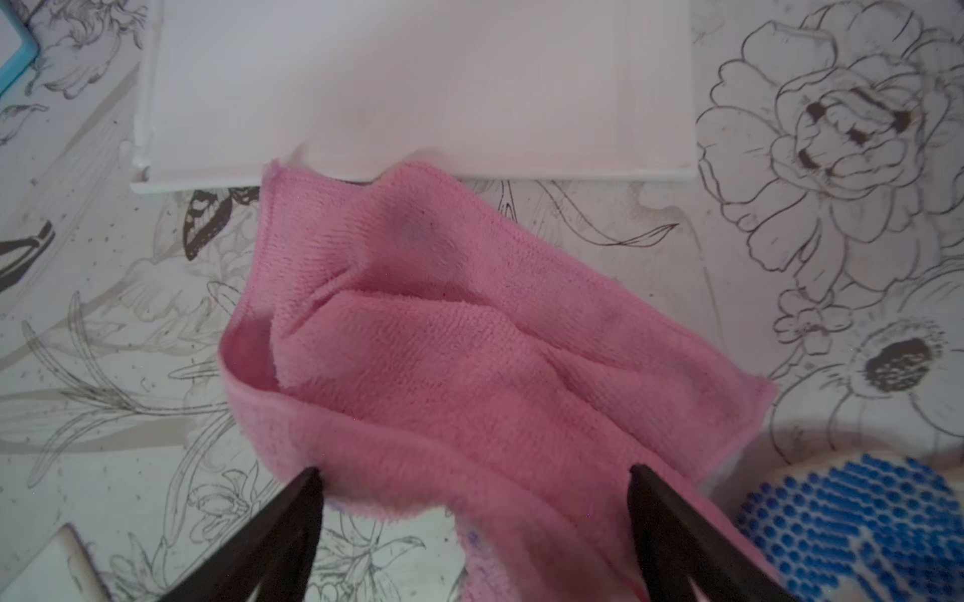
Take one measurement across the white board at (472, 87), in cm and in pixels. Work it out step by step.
Real span ≈ 26.0 cm
Edges: (139, 96), (691, 82)
Span in the image = √((691 - 139)² + (96 - 82)²) = 552 px
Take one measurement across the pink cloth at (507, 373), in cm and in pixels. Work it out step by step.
Real span ≈ 9.3 cm
Edges: (426, 507), (577, 261)
Span in the image = √((577 - 426)² + (507 - 261)²) = 289 px
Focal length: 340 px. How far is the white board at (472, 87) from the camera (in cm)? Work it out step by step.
Depth = focal length · real span / span in the image = 340 · 26.0 / 552 = 16.0 cm
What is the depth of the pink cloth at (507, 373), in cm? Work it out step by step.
Depth = focal length · real span / span in the image = 340 · 9.3 / 289 = 10.9 cm
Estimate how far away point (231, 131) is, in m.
0.16
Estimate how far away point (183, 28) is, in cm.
17.0
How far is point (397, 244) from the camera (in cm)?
12.9
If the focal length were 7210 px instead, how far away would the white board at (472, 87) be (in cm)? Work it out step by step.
Depth = focal length · real span / span in the image = 7210 · 26.0 / 552 = 339.6 cm
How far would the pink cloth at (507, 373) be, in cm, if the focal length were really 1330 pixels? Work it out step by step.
Depth = focal length · real span / span in the image = 1330 · 9.3 / 289 = 42.8 cm
